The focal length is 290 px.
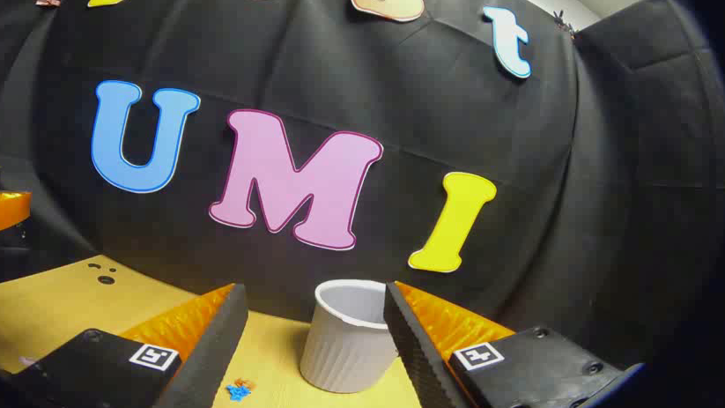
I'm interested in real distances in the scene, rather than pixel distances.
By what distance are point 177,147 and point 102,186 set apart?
25.2 centimetres

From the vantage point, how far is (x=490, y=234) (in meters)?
0.663

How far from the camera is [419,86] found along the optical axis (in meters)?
0.541

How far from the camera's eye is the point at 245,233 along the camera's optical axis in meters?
0.556

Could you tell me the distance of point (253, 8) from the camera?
435 millimetres

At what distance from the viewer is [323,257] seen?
0.599m

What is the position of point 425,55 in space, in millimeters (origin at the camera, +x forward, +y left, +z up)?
(527, -153, 358)

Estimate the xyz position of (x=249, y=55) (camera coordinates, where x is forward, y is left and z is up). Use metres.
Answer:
(0.465, 0.223, 0.342)

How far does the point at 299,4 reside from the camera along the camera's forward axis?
0.453 metres

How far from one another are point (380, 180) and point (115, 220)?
643mm

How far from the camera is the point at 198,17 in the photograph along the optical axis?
41.3 cm

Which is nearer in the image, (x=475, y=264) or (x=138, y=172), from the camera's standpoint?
(x=138, y=172)

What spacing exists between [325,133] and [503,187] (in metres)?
0.454

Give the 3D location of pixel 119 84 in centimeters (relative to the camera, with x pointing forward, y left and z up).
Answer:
(40.2, 54.4, 29.1)

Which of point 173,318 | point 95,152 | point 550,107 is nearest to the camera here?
point 173,318

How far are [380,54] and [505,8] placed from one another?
0.461 m

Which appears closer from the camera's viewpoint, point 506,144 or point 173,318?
point 173,318

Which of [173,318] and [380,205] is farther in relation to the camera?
[380,205]

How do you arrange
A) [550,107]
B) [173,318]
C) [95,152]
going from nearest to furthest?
[173,318] → [95,152] → [550,107]

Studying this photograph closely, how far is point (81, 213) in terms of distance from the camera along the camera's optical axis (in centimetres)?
45.9

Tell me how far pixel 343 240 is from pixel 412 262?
0.578 feet

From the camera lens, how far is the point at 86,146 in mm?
417

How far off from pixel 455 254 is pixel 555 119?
0.511 meters
